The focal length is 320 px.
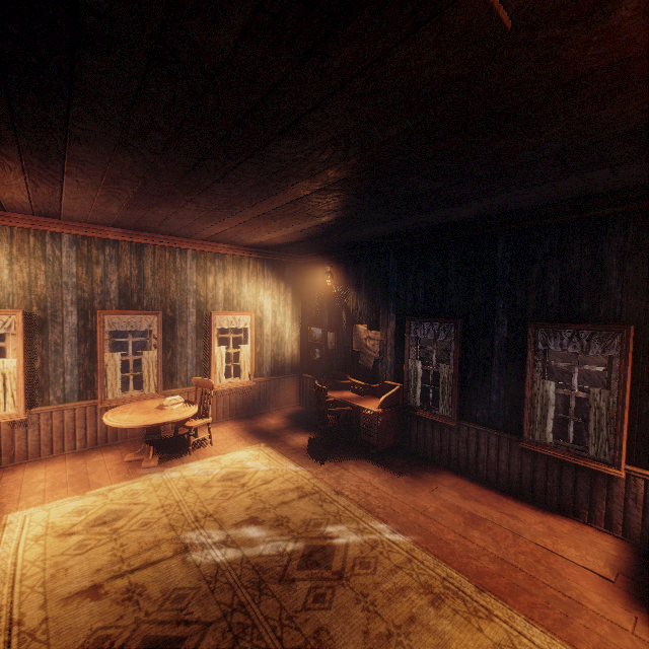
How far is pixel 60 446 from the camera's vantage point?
5.50 meters

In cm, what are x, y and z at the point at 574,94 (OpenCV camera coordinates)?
(156, -143, 202)

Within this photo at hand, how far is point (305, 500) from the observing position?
168 inches

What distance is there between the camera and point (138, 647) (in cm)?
240

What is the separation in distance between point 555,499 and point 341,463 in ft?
9.78

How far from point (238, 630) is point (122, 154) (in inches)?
163

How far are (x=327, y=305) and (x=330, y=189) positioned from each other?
166 inches

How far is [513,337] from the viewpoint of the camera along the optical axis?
4.62 meters

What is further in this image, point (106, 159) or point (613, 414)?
point (613, 414)

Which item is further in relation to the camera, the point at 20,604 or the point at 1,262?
the point at 1,262

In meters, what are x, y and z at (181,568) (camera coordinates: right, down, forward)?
(-1.39, 2.36, 3.14)

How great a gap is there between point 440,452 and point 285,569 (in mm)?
3315

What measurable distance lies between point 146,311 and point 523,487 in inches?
270

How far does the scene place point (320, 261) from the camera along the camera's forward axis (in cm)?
792

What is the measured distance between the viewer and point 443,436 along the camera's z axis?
17.8 feet

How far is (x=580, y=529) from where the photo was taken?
12.8 ft

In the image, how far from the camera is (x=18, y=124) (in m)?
2.49

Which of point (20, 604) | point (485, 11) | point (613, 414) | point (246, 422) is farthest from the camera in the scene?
point (246, 422)

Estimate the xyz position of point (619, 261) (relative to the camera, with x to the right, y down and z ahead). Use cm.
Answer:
(340, -73, 375)

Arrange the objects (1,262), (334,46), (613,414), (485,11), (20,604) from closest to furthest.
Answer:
1. (485,11)
2. (334,46)
3. (20,604)
4. (613,414)
5. (1,262)

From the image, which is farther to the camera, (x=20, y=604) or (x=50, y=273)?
(x=50, y=273)

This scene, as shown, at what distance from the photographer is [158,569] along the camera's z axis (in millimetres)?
3121

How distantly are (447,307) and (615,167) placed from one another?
8.96 ft
